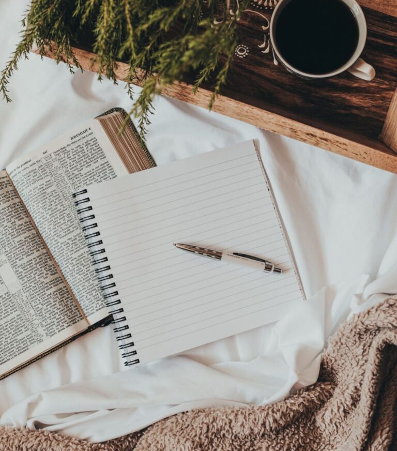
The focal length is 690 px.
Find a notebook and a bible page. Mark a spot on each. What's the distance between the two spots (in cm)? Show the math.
Notebook: at (177, 277), depth ≈ 80.4 cm
Bible page: at (57, 201), depth ≈ 81.8 cm
Gap in the image plane ≈ 16.8 cm
Depth gap = 81.8 − 80.4 = 1.4 cm
Straight-line distance = √(gap in the image plane² + depth gap²) = √(16.8² + 1.4²) = 16.9 cm
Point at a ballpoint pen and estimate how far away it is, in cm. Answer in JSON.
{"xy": [232, 257], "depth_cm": 80.1}
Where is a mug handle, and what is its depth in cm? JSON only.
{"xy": [362, 70], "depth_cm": 70.8}
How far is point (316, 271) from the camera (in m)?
0.817
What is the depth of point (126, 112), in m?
0.844
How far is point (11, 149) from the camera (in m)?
0.839
